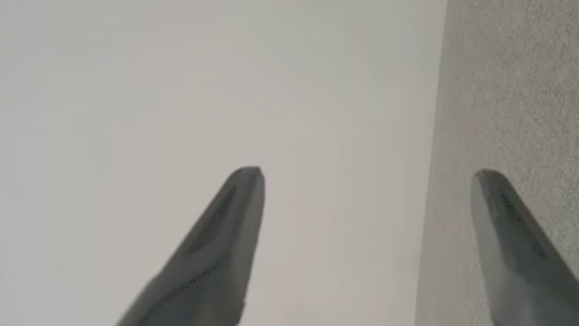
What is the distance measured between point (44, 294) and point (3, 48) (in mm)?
284

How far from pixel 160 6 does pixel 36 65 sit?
0.436 ft

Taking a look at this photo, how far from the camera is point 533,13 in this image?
0.735 feet

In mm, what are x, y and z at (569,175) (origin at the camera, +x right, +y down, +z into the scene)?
(115, 6, 207)

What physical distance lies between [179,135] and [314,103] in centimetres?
14.5

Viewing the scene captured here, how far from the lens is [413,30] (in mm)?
521

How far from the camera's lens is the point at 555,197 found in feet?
0.726

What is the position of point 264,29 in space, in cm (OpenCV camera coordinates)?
(-2.5, -13.2, 51.8)

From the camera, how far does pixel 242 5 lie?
1.664ft

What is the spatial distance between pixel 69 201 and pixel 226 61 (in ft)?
0.747

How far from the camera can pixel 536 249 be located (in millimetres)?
80

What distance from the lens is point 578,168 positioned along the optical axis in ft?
0.655

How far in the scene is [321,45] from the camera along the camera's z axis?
527mm

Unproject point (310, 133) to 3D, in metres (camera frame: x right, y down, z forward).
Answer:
(0.023, -0.032, 0.577)

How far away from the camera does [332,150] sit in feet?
1.928

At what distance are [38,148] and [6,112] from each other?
46 mm

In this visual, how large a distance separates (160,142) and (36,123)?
0.389 feet

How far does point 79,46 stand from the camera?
52.6 centimetres
